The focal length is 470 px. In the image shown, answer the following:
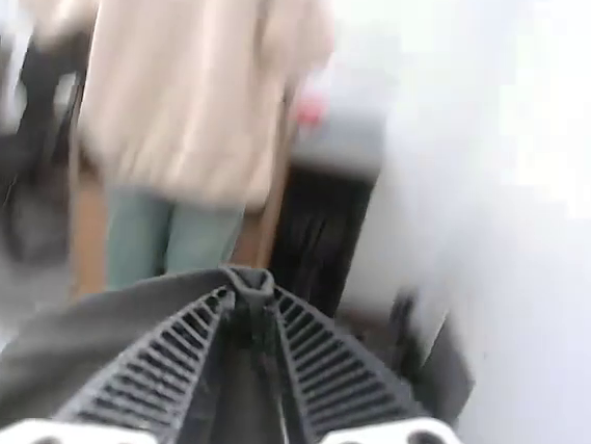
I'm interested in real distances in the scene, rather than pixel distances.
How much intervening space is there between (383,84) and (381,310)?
0.931 m

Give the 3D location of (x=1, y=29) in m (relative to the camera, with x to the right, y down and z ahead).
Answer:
(-1.581, -1.034, 2.474)

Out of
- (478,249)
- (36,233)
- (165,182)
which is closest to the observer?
(165,182)

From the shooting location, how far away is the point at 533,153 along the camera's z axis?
124.9 centimetres

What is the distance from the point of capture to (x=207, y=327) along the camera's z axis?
10.6 cm

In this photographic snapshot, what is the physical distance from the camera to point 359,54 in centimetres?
173.8

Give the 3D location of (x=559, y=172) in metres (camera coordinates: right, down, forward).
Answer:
(0.608, -0.116, 1.115)

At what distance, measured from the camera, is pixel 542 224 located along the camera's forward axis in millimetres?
1139

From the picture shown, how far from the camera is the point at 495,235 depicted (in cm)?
135.4

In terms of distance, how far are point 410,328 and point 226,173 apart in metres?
1.217

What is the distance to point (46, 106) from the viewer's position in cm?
194.3

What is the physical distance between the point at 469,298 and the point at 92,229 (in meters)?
1.118

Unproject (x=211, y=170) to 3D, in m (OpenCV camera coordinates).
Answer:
(-0.169, -0.105, 0.942)

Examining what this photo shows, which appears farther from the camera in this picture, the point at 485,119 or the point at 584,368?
the point at 485,119

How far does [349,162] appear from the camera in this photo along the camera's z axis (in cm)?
155.7

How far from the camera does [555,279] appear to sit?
1.046 m

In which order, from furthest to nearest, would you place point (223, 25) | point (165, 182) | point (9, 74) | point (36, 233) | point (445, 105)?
point (9, 74)
point (36, 233)
point (445, 105)
point (165, 182)
point (223, 25)

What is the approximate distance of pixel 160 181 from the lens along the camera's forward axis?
95.9 cm

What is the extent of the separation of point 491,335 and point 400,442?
1.309 meters

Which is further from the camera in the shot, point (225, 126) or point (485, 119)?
point (485, 119)

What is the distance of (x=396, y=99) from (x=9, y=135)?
151.8 cm

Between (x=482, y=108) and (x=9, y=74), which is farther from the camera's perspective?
(x=9, y=74)

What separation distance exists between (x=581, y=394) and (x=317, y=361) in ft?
3.219
